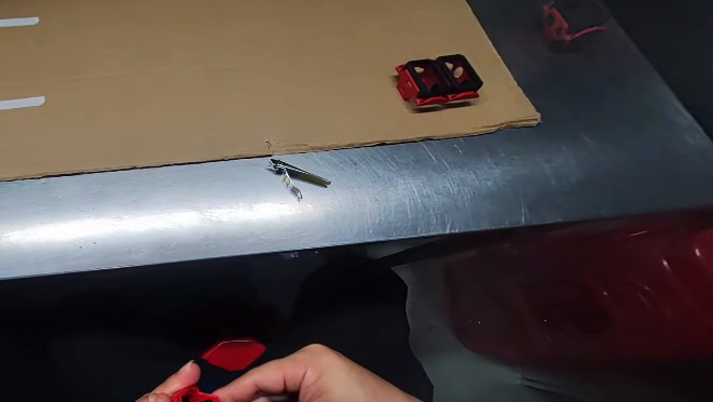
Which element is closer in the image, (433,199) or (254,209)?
(254,209)

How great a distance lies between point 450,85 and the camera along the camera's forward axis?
1.382 feet

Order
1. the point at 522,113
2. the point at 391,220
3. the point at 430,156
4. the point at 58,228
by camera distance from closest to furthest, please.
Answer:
1. the point at 58,228
2. the point at 391,220
3. the point at 430,156
4. the point at 522,113

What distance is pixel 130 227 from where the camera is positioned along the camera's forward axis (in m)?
0.254

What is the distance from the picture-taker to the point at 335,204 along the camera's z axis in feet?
1.100

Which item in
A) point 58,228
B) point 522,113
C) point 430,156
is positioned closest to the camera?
point 58,228

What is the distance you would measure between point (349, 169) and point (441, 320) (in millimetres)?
1047

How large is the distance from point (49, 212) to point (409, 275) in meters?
1.128

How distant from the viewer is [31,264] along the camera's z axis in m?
0.204

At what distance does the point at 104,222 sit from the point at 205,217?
0.304 ft

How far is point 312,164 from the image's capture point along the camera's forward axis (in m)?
0.346

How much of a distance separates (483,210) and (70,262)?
0.375 m

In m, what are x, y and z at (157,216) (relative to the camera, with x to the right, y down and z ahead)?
(-0.165, 0.013, 0.268)

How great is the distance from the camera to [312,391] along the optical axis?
0.594ft

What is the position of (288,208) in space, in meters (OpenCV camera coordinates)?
(-0.057, 0.008, 0.318)

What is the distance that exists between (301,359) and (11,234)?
0.899 feet

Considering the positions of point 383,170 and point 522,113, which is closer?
point 383,170

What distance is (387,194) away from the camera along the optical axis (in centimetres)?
36.0

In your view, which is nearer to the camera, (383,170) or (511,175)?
(383,170)

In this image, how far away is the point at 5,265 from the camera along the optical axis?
19.4 cm

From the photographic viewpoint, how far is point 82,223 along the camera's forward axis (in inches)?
9.33

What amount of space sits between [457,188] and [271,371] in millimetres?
279

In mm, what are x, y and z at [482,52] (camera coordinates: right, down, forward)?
(114, -203, 489)
